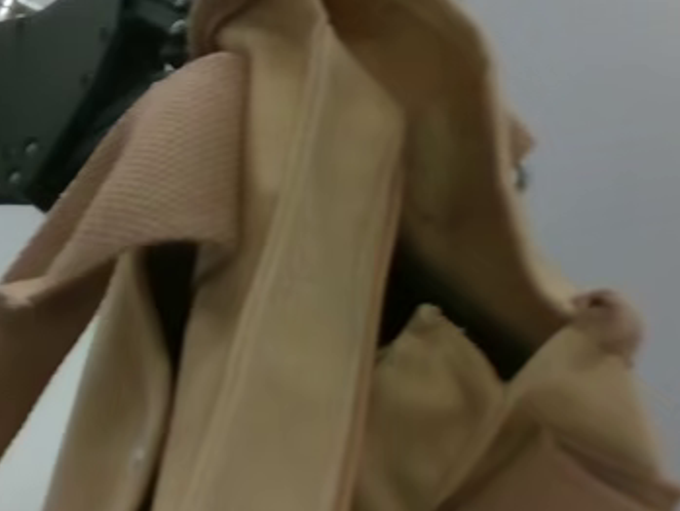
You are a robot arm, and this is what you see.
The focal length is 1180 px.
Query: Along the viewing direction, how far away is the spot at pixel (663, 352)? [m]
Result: Roughly 0.679 m.
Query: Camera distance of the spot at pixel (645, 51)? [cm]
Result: 66.3 cm or so.
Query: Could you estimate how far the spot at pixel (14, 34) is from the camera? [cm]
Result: It's roughly 37.6 cm from the lens.
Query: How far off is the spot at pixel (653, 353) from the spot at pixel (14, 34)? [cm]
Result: 44.0 cm or so.
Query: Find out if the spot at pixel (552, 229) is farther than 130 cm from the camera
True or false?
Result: false
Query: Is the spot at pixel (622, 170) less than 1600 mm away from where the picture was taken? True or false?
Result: true
